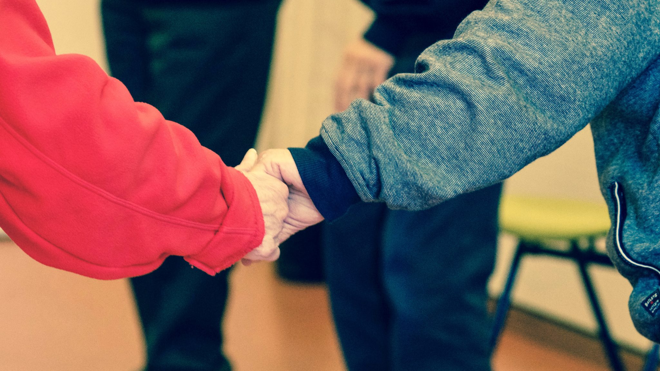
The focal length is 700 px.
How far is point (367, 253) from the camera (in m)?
1.604
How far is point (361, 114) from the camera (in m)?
1.102
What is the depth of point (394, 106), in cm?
109.6
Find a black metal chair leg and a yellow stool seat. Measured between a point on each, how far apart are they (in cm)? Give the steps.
Black metal chair leg: at (505, 298), depth ≈ 237.1 cm
Yellow stool seat: at (552, 217), depth ≈ 224.8 cm
Gap across the image ≈ 30.5 cm
Depth gap = 237.1 − 224.8 = 12.3 cm
Distance = √(gap across the image² + depth gap²) = √(30.5² + 12.3²) = 32.9 cm
